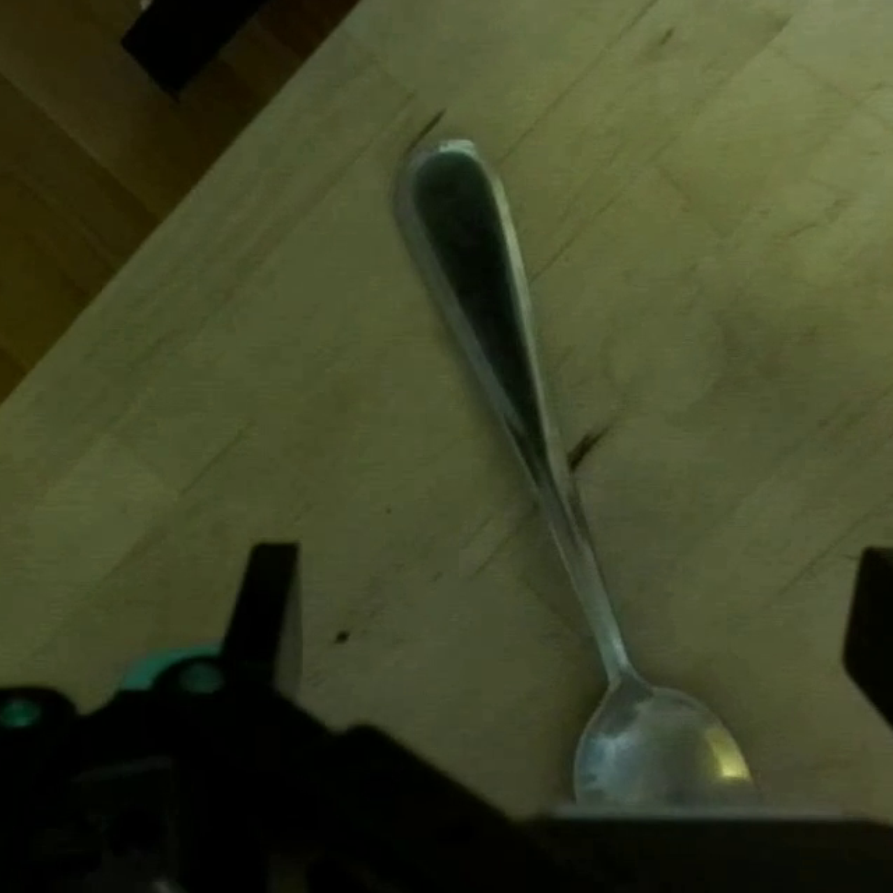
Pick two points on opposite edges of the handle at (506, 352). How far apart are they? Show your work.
Actual size ≈ 12.9 cm
Edge pixels: (429, 148), (630, 677)
Size in the image = √((630 − 429)² + (677 − 148)²) = 566 px
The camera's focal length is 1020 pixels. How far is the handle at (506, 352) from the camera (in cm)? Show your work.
Distance from the camera = focal length × actual size ÷ size in the image = 1020 × 12.9 ÷ 566 = 23.2 cm
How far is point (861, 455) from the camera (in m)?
0.23
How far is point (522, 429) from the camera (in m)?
0.23
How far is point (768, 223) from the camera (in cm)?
22.2
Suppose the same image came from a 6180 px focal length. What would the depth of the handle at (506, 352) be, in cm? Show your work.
Distance from the camera = focal length × actual size ÷ size in the image = 6180 × 12.9 ÷ 566 = 140.9 cm
